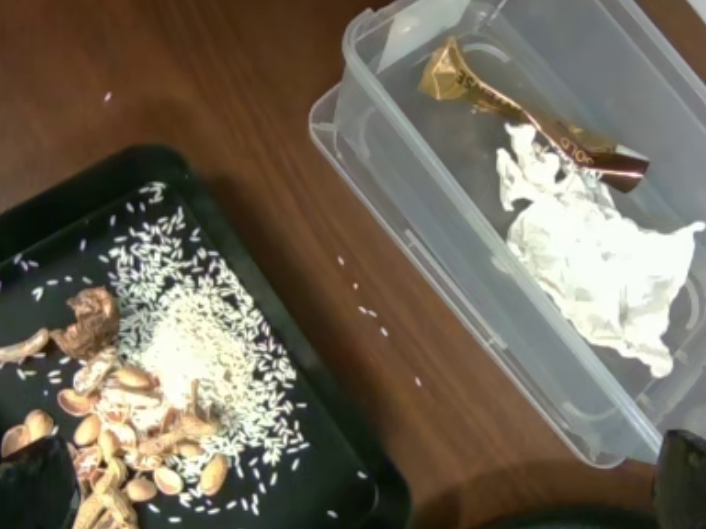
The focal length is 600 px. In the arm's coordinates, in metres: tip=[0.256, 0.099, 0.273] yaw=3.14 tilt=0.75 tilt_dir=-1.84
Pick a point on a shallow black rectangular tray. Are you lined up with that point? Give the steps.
Shallow black rectangular tray: pixel (57, 232)
Going straight down, the gripper lands at: (257, 430)
Gap right in the image ≈ -0.125 m
Gap up in the image ≈ 0.115 m
Image right, in the arm's axes = (cos(yaw), sin(yaw)) = (cos(3.14), sin(3.14)) = (-1.000, 0.002)
Image up, in the arm's axes = (-sin(yaw), cos(yaw)) = (-0.002, -1.000)
Move = gap right × image right + gap up × image up = -0.125 × (-1.000, 0.002) + 0.115 × (-0.002, -1.000) = (0.125, -0.115) m
New position = tip + move = (0.256, 0.099) + (0.125, -0.115) = (0.381, -0.016) m
Distance to move = √(0.125² + (-0.115)²) = 0.170 m
Lined up (within 0.02 m)? 0.170 ≥ 0.02, so no
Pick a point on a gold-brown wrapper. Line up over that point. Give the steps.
Gold-brown wrapper: pixel (449, 81)
Going straight down, the gripper lands at: (257, 430)
Gap right in the image ≈ 0.120 m
Gap up in the image ≈ 0.240 m
Image right, in the arm's axes = (cos(yaw), sin(yaw)) = (cos(3.14), sin(3.14)) = (-1.000, 0.002)
Image up, in the arm's axes = (-sin(yaw), cos(yaw)) = (-0.002, -1.000)
Move = gap right × image right + gap up × image up = 0.120 × (-1.000, 0.002) + 0.240 × (-0.002, -1.000) = (-0.120, -0.240) m
New position = tip + move = (0.256, 0.099) + (-0.120, -0.240) = (0.136, -0.141) m
Distance to move = √((-0.120)² + (-0.240)²) = 0.268 m
Lined up before the move (within 0.02 m)? 0.268 ≥ 0.02, so no
